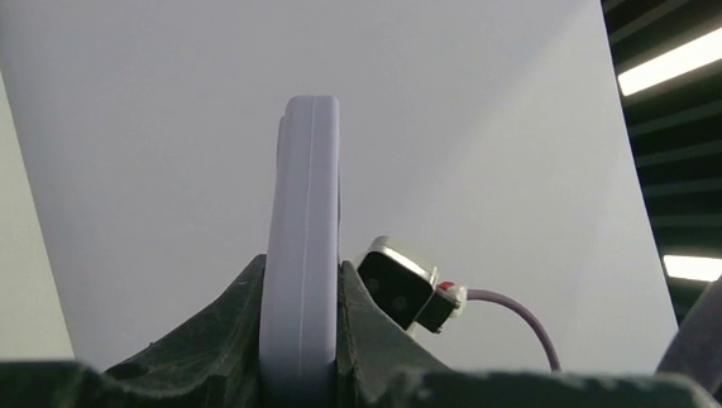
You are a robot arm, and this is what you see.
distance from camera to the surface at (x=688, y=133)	2.35 m
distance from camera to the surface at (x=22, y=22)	0.77 m
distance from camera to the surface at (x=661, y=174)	2.57 m
